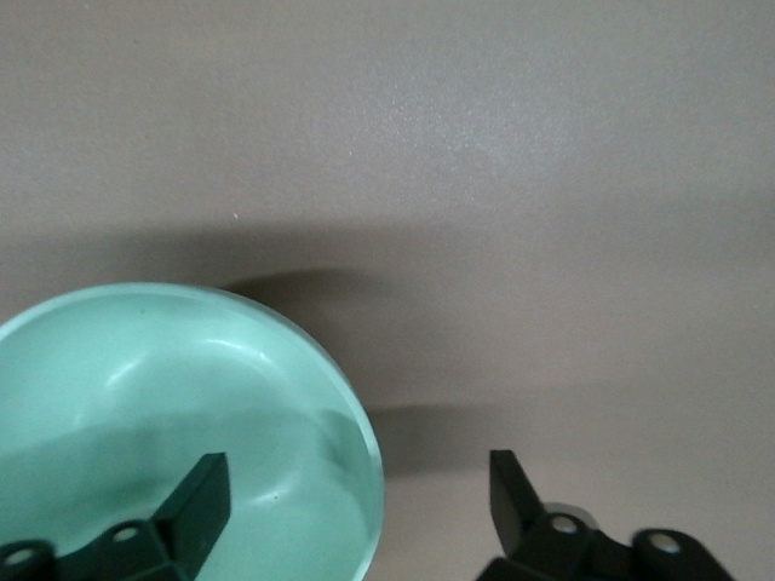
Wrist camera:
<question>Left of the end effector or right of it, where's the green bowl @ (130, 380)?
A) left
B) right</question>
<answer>A)</answer>
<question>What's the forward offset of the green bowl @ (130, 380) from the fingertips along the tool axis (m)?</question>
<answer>0.018 metres.</answer>
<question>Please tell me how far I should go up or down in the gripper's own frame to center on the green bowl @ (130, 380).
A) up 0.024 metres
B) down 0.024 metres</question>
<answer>A)</answer>
